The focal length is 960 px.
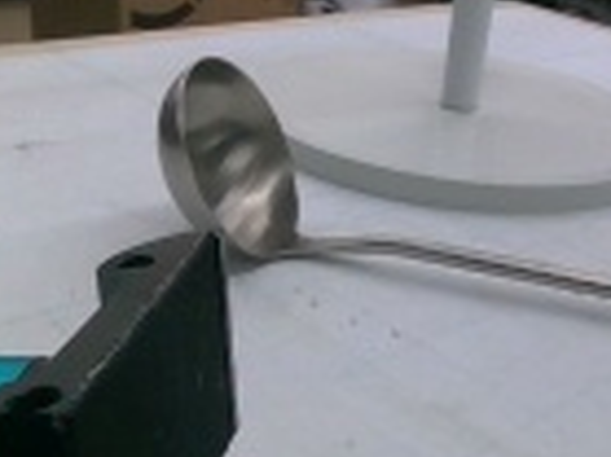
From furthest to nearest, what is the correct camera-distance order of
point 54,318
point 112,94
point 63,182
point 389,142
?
point 112,94
point 389,142
point 63,182
point 54,318

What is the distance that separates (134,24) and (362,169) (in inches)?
64.32

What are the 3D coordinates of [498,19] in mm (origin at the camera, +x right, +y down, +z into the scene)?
(149, -159, 718)

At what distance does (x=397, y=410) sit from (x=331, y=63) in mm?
302

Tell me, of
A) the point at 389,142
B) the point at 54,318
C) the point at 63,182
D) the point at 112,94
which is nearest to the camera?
the point at 54,318

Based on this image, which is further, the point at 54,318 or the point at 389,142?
the point at 389,142

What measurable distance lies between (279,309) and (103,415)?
0.735 ft

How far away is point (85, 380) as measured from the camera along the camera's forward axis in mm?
80

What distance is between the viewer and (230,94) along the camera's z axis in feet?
1.08

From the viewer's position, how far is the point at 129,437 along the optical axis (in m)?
0.09

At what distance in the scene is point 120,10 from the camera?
6.262 feet

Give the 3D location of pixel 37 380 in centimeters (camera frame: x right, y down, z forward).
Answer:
(-2.1, 1.2, 8.1)

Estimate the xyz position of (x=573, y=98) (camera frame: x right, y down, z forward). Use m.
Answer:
(0.145, -0.070, 0.500)

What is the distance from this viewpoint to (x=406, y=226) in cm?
36.7

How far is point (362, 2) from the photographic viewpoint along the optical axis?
104.62 inches

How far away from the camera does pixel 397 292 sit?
31.8cm

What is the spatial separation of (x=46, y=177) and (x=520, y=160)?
192 millimetres

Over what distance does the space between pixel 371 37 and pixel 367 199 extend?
27.6cm

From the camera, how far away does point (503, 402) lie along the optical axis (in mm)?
261

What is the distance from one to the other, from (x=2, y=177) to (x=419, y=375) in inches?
7.69

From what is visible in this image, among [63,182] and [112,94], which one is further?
[112,94]

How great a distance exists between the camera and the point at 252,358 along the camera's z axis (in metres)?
0.28
